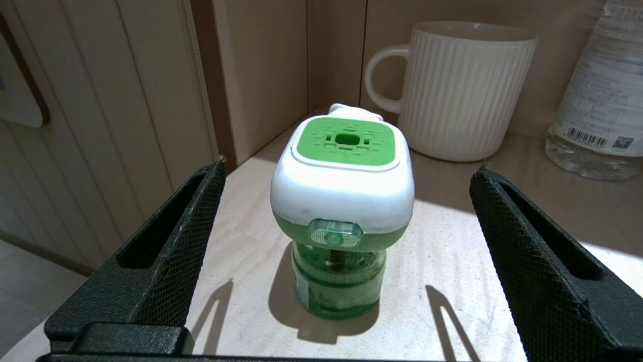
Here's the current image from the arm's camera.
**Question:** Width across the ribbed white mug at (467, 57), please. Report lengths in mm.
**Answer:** Close to 119 mm.

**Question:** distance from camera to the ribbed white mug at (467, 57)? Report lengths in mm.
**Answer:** Estimated at 226 mm.

